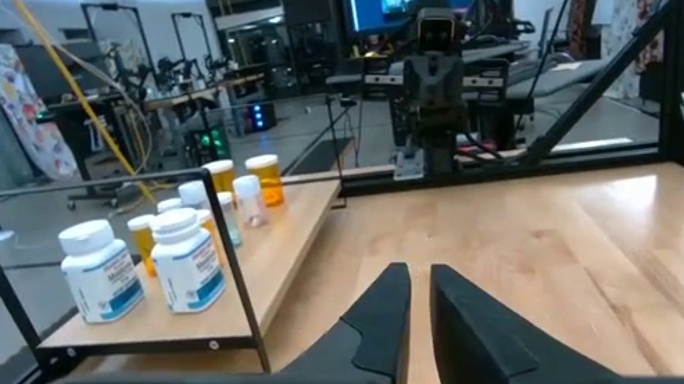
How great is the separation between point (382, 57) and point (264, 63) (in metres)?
4.586

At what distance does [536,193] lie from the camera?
63.7cm

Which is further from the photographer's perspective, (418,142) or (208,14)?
(208,14)

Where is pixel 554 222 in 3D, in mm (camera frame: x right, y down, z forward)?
(263, 38, 537)

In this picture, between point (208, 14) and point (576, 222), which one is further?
point (208, 14)

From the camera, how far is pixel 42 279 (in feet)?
9.526

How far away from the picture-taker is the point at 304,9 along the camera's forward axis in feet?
14.486

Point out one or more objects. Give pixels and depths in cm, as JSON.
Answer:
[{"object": "table", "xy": [594, 262], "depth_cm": 43.3}, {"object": "medicine bottles", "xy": [189, 265], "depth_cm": 38.4}]

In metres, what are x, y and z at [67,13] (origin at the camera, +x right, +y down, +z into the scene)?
(-2.823, -1.841, 4.914)

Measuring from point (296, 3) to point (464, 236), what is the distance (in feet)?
14.186

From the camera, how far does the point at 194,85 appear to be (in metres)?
4.765

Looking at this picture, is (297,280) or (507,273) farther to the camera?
(297,280)

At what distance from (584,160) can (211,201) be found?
0.610 metres

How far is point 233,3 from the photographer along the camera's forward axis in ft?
15.981

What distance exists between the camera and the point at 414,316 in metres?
0.407

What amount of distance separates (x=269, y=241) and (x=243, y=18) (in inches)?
189.53

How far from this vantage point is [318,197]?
2.141ft

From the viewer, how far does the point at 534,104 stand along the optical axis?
3.804ft
